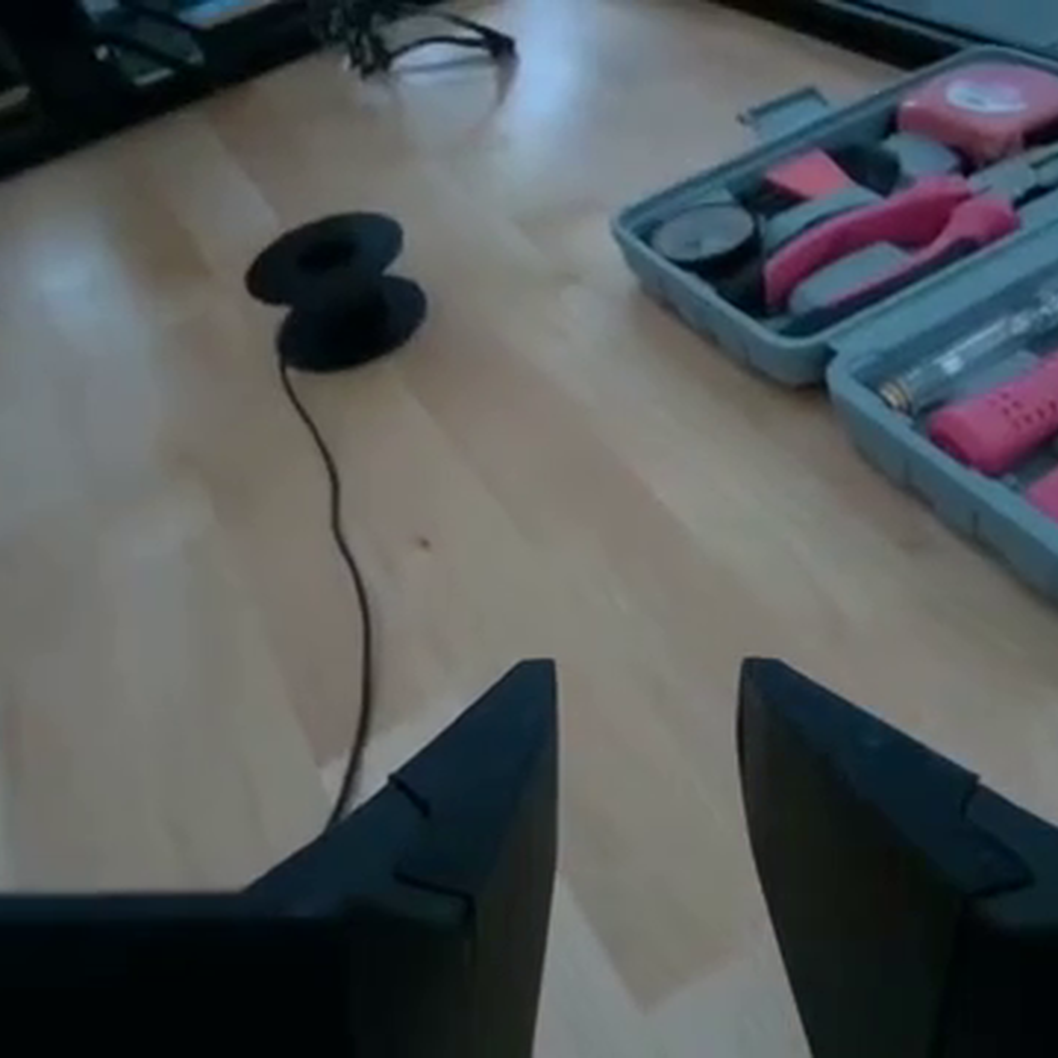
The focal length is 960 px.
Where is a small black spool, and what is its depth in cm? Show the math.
Position in the image: (318, 274)
Opposite edges: (312, 225), (362, 363)
Apparent span = sqrt((362 - 312)**2 + (363 - 225)**2) = 147 px
Real span ~ 6.2 cm
Distance from the camera = focal length * real span / apparent span = 960 * 6.2 / 147 = 40.5 cm
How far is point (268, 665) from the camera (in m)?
0.29
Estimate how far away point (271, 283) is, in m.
0.38
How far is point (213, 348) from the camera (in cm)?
41.9
